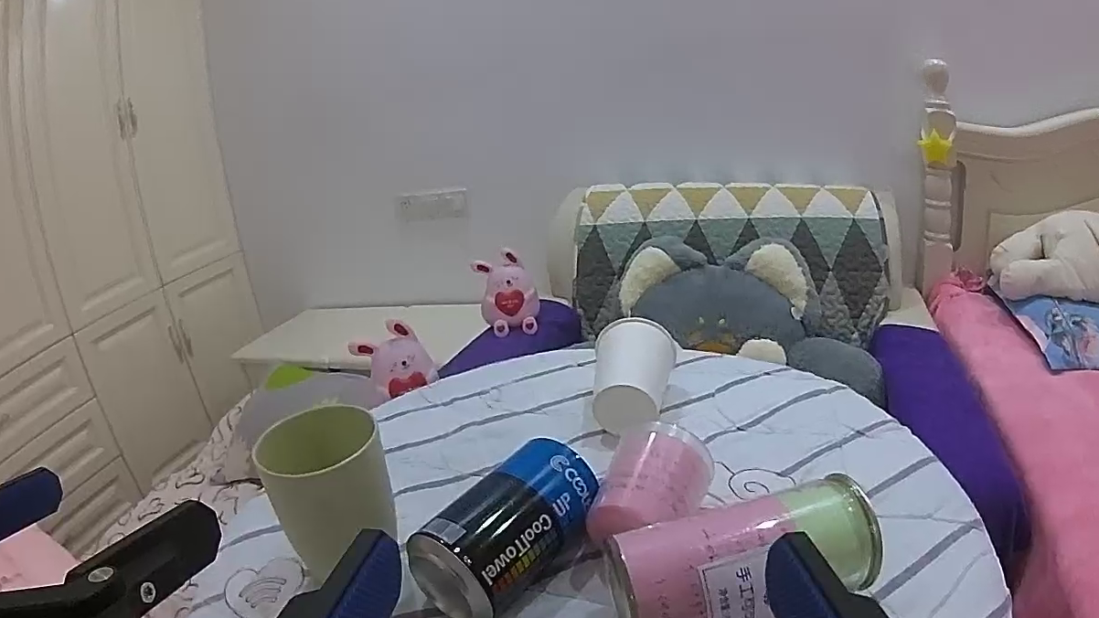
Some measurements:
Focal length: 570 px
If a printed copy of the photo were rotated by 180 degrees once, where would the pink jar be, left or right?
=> left
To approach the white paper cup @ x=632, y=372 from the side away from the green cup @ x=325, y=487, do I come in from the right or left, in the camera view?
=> right
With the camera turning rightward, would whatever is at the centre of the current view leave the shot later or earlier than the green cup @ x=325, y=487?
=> later
